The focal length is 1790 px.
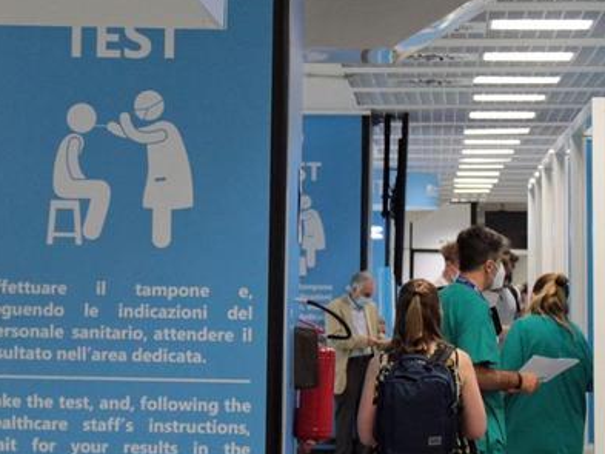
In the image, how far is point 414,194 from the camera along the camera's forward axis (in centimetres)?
2710

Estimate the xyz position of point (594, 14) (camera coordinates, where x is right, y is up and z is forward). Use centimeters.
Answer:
(178, 129, 1095)

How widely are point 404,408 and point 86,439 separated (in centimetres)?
107

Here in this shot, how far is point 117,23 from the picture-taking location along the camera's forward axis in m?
4.77

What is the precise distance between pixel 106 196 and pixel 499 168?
1999cm

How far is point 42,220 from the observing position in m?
6.01

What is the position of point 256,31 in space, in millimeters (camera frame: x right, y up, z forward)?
(-156, 658, 6014)

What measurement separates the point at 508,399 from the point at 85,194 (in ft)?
7.89

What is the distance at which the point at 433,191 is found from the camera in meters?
27.9

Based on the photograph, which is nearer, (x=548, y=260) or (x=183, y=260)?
(x=183, y=260)

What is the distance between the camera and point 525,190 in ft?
105

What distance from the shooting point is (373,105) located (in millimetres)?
16550

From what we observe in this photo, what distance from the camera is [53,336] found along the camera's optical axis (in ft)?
19.7

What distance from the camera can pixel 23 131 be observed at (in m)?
6.04

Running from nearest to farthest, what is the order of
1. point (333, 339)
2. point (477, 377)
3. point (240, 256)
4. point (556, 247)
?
1. point (240, 256)
2. point (477, 377)
3. point (333, 339)
4. point (556, 247)

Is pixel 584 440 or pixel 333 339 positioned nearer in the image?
pixel 584 440

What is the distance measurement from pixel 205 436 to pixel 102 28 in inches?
55.6

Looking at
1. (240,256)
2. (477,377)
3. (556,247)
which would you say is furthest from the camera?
(556,247)

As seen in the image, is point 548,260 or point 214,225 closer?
point 214,225

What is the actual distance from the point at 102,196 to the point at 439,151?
54.1ft

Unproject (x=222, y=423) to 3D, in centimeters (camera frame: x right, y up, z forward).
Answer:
(-27, -66, 596)

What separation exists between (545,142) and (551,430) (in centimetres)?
1359

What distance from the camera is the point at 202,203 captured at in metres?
5.98
